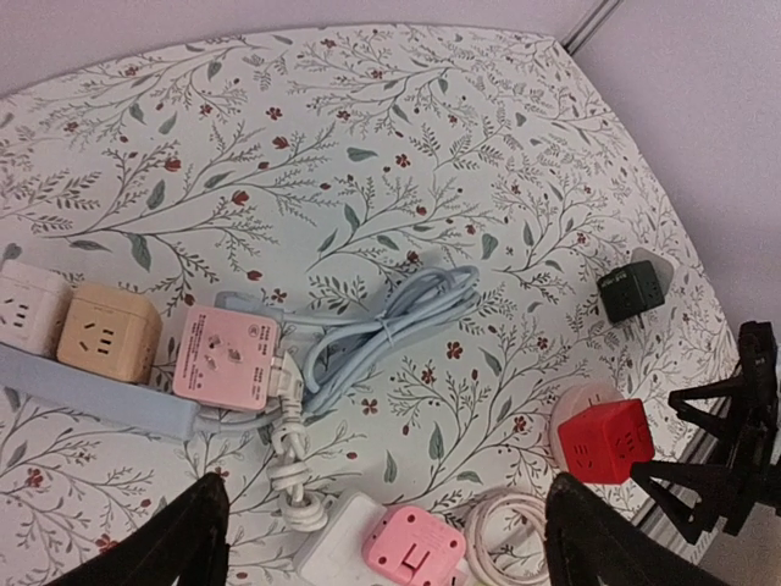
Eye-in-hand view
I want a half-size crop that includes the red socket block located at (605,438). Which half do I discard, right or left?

left

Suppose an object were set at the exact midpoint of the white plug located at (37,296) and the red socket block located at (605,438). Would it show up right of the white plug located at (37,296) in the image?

yes

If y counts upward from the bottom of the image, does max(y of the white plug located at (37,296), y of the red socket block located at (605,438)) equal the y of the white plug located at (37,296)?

yes

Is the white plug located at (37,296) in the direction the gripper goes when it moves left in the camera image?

yes

